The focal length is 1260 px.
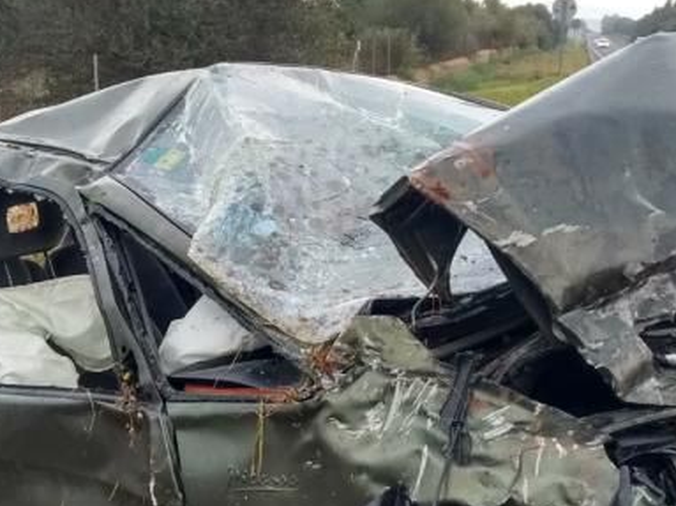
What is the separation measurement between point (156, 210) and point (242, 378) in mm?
536

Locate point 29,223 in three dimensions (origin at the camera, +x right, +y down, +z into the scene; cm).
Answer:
(-102, -9, 420)

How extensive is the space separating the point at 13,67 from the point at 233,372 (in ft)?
51.6

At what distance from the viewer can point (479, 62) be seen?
154 ft

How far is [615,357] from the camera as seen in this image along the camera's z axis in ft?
8.40

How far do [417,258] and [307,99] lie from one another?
108cm

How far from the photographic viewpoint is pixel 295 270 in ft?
9.60

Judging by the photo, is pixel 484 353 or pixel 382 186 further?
pixel 382 186

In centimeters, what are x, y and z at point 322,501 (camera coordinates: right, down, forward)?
(-3, 50, 250)

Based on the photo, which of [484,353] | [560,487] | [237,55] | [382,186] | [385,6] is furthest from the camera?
[385,6]

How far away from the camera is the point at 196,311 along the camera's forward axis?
9.65ft

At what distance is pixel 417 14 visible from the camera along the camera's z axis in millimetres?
41587

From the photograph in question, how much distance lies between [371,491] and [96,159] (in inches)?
52.8

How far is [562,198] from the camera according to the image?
9.28 ft

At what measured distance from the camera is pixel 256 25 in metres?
19.1

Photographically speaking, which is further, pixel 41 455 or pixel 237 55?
pixel 237 55

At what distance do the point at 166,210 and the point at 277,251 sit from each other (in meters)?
0.30

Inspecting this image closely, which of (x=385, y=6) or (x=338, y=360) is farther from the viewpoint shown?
(x=385, y=6)

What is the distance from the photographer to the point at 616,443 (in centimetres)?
255

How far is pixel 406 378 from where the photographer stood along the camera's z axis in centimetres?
255

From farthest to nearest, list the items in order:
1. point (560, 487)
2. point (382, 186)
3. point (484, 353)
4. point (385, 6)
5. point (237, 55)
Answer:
1. point (385, 6)
2. point (237, 55)
3. point (382, 186)
4. point (484, 353)
5. point (560, 487)

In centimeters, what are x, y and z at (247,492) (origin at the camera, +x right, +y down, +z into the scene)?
(-19, 50, 259)

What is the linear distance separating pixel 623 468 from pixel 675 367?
0.30m
